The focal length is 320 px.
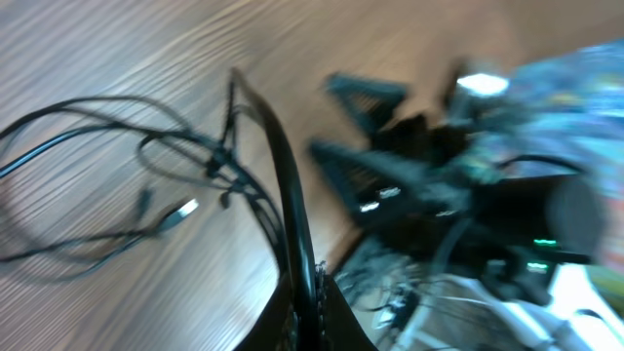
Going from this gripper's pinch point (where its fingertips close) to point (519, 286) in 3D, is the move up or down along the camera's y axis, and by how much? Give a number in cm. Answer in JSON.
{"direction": "down", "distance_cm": 7.0}

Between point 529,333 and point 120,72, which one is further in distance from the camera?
point 529,333

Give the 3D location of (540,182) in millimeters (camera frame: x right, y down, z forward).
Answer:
(169, 5, 233)

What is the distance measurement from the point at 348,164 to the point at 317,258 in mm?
272

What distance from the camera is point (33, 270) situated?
30.9cm

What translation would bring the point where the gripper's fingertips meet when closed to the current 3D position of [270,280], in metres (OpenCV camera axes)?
(-0.057, 0.107, 0.334)

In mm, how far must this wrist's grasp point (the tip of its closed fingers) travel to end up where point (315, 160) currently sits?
138

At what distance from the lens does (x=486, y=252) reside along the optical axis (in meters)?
0.30

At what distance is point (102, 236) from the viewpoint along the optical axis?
336 mm

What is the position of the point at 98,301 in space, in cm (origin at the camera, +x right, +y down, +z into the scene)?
(-22.8, 13.4, 33.5)

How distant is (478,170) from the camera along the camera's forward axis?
281 mm

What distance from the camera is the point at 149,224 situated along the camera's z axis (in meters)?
0.36

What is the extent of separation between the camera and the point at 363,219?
238 mm

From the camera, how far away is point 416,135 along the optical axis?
0.897 ft

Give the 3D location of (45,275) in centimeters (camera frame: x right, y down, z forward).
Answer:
(-26.7, 9.9, 31.3)

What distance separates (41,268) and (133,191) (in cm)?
10.9

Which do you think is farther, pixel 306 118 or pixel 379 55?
pixel 379 55

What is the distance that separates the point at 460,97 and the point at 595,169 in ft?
2.88

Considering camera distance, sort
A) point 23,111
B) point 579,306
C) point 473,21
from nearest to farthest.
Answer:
point 23,111
point 579,306
point 473,21

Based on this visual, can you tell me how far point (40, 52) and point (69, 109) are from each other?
0.06m

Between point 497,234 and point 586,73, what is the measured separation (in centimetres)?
67.0

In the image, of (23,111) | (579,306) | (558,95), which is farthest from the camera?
(558,95)

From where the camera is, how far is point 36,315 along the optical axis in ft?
1.02

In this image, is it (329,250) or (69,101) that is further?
(329,250)

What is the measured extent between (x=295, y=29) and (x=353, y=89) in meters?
0.20

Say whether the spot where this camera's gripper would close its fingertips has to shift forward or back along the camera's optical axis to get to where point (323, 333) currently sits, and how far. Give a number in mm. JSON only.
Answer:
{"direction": "back", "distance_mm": 35}

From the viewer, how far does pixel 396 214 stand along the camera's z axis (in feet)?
0.74
